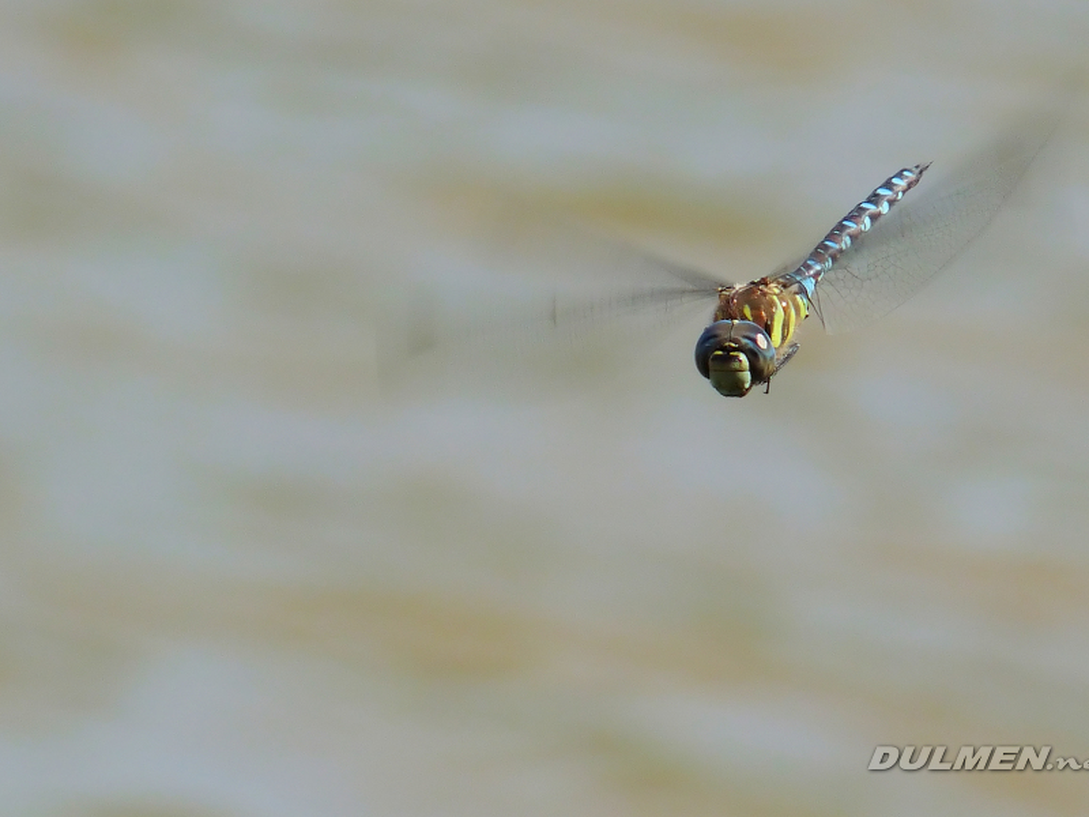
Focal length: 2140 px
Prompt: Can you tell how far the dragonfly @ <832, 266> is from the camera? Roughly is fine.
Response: Estimated at 0.25 m.

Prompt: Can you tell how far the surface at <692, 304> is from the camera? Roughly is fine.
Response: Estimated at 0.25 m.

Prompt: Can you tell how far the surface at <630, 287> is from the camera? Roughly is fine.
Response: Estimated at 0.24 m.

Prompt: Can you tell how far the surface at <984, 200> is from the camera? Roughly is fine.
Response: Estimated at 0.24 m.

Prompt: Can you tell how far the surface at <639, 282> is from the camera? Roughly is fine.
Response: Estimated at 0.24 m.

